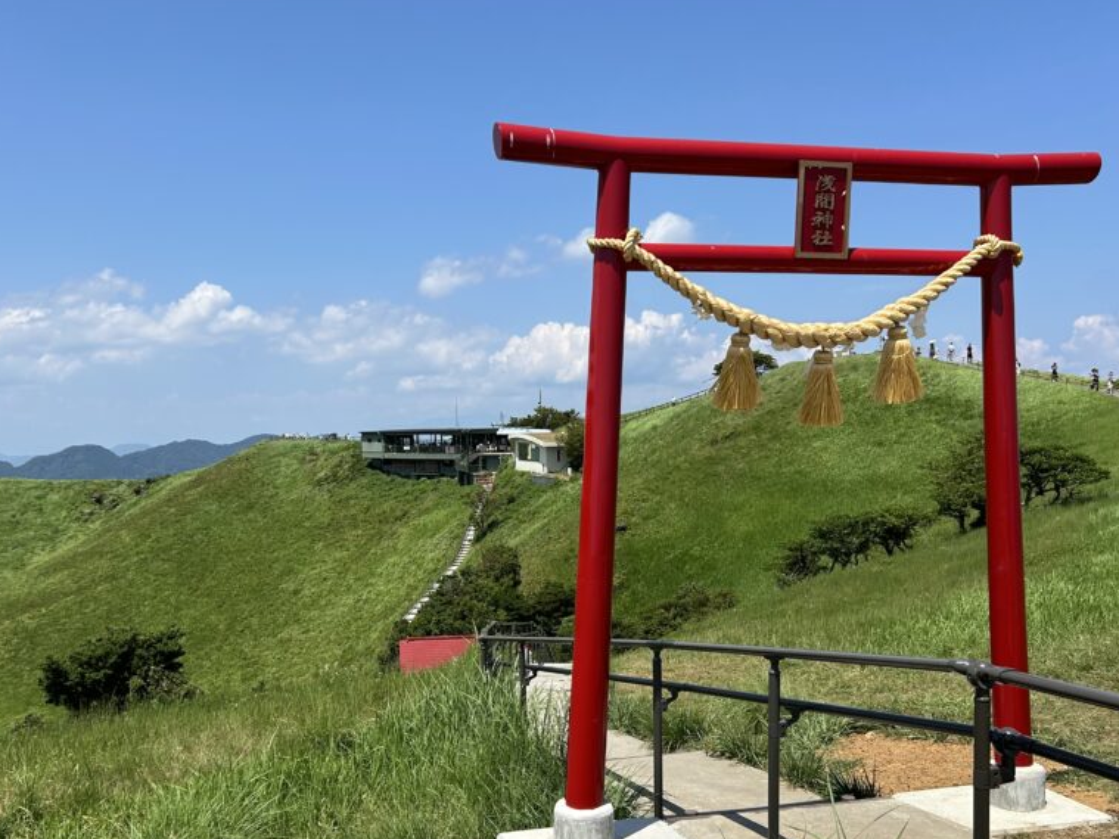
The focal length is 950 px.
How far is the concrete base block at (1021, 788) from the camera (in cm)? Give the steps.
Opposite edges: (990, 791), (1046, 791)
Physical size ≈ 31.4 cm
Size in pixels = 1046 − 990 = 56 px
Distance = focal length × physical size ÷ size in pixels = 950 × 31.4 ÷ 56 = 532.7 cm
